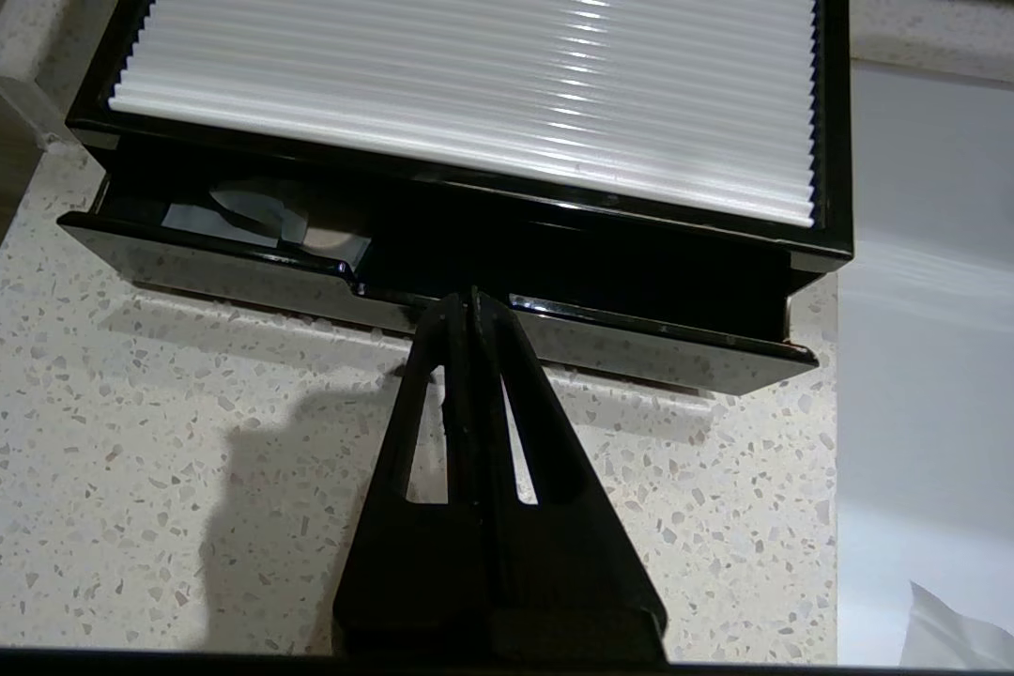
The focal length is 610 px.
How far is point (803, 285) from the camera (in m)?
0.172
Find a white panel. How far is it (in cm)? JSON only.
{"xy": [472, 94], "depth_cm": 17.0}
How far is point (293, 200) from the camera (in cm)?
18.8
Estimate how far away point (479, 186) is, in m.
0.162
